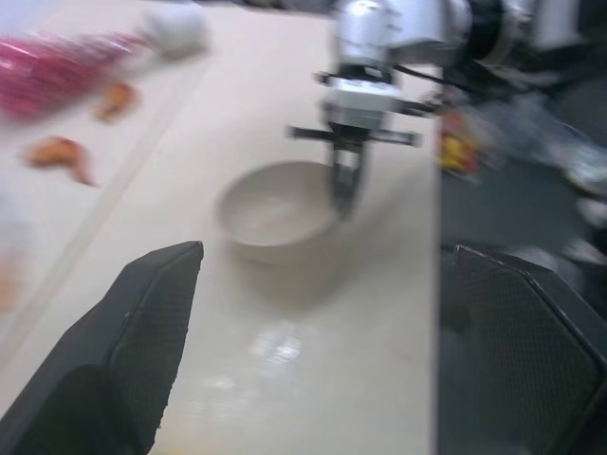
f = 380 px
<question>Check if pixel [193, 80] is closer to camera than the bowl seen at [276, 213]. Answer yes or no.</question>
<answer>no</answer>
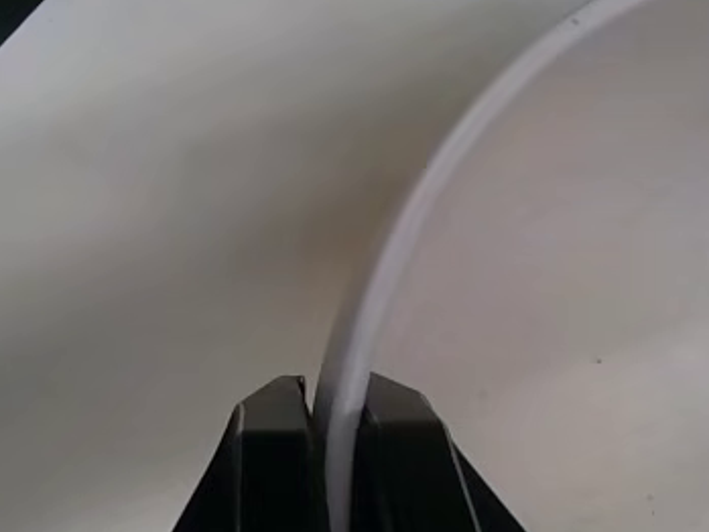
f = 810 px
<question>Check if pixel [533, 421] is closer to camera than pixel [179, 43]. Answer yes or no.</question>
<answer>yes</answer>
